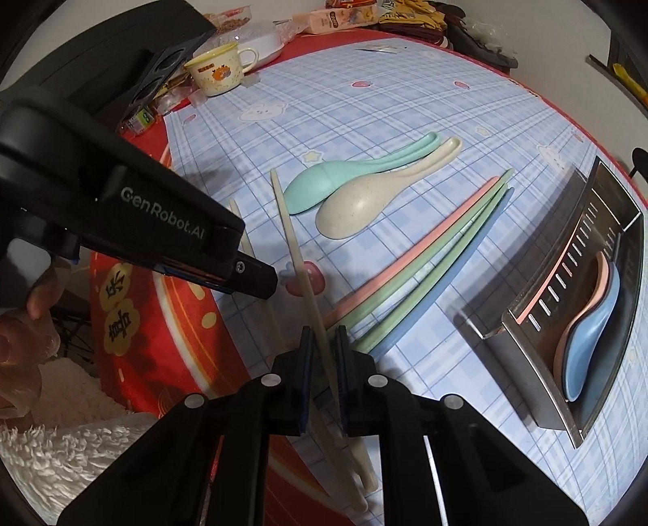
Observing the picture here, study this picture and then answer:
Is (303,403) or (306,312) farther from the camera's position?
(306,312)

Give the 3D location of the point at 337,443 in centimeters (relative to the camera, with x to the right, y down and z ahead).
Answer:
(0.8, 9.3, 10.9)

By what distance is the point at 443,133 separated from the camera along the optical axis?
202 millimetres

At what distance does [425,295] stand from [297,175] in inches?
4.97

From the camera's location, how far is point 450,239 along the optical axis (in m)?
0.148

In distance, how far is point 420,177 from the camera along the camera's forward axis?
0.174 meters

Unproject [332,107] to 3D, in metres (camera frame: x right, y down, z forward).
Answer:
(0.011, -0.186, 0.245)

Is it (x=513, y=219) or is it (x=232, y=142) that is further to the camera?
(x=232, y=142)

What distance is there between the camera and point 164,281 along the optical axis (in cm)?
17.2

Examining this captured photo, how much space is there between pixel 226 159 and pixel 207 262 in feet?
0.688

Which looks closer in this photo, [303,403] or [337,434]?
[303,403]

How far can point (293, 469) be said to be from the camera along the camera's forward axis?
10.4 centimetres

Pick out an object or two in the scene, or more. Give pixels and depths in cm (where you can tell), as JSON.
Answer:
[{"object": "blue spoon", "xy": [591, 332]}, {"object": "steel tray", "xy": [539, 308]}, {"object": "pink chopstick", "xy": [555, 267]}, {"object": "cream spoon", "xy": [365, 206], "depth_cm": 15.4}, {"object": "mint spoon", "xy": [324, 186], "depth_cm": 16.4}, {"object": "plaid cloth", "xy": [365, 117], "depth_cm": 22.6}]

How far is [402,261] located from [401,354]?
0.180 feet

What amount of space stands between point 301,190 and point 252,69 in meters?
0.410

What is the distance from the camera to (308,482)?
10.0cm

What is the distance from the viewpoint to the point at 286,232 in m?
0.170

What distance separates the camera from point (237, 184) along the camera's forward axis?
0.205 meters
